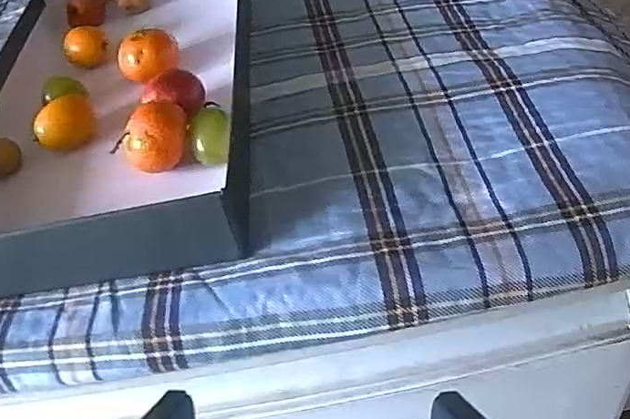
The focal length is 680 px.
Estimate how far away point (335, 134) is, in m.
0.356
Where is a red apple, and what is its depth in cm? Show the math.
Position in the image: (177, 86)
Edges: (149, 81), (204, 101)
Size in the image = √((204 − 149)² + (101 − 81)²) = 59 px
True size ≈ 3.4 cm
Depth = focal length × true size ÷ size in the image = 680 × 3.4 ÷ 59 = 39.2 cm
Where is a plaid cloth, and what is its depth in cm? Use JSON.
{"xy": [466, 139], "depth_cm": 34.1}
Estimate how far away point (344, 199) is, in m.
0.321
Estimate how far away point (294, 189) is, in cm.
33.2
